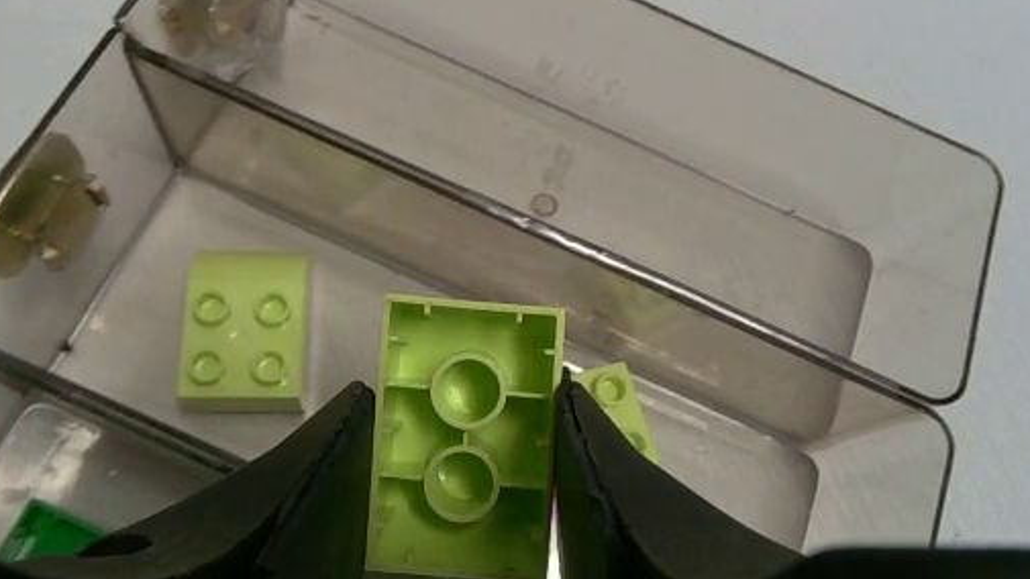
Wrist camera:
the square lime brick located at x=245, y=329 real width (cm):
3.3
the lime-yellow brick located at x=466, y=461 z distance from camera (cm):
14.0
3D distance between the lime-yellow brick located at x=466, y=461 and the square lime brick located at x=245, y=329 (cm):
9.8
distance from camera to the square lime brick located at x=245, y=329 (cm):
21.3
